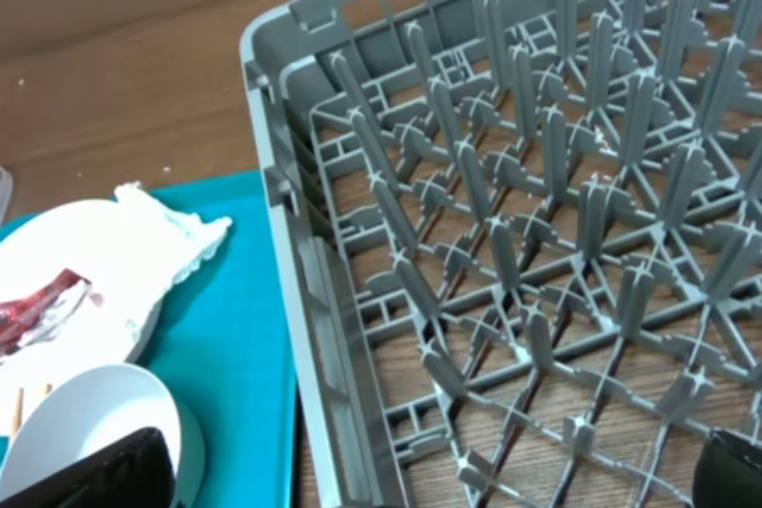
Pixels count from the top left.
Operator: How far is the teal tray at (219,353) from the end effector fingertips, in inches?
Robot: 12.8 inches
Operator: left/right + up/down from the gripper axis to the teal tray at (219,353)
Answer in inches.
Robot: 5.9 inches left; 5.9 inches down
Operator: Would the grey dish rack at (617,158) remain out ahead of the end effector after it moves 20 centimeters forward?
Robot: Yes
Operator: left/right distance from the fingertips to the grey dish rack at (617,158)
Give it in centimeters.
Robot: 12.3 centimeters right
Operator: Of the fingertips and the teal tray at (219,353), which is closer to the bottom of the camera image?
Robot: The fingertips
